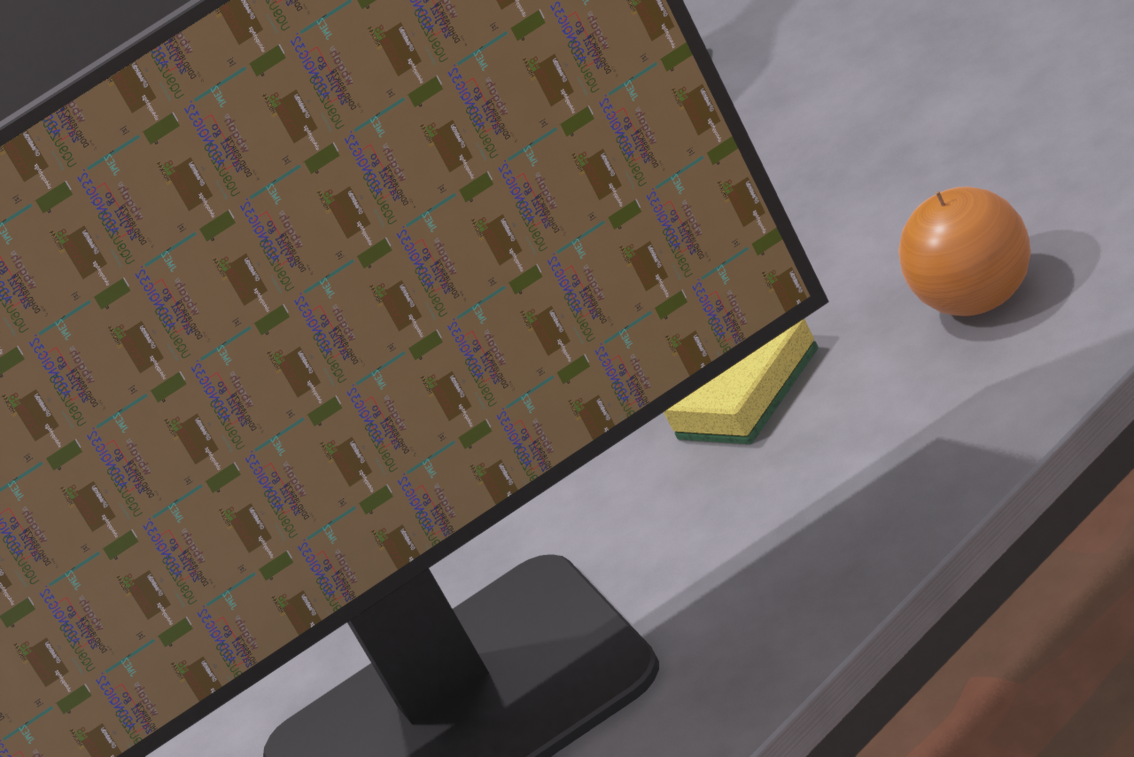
In camera coordinates, the sponge at x=744, y=392 has a depth of 8.6 feet.
In camera coordinates, the spot at pixel x=423, y=636 has a depth of 8.2 feet.
In camera coordinates, the spot at pixel x=329, y=69 has a depth of 7.6 feet.
In camera coordinates, the spot at pixel x=9, y=268 has a depth of 7.5 feet.
In camera coordinates, the spot at pixel x=508, y=188 has a depth of 7.9 feet.
In camera coordinates, the spot at pixel x=630, y=231 has a depth of 8.0 feet.
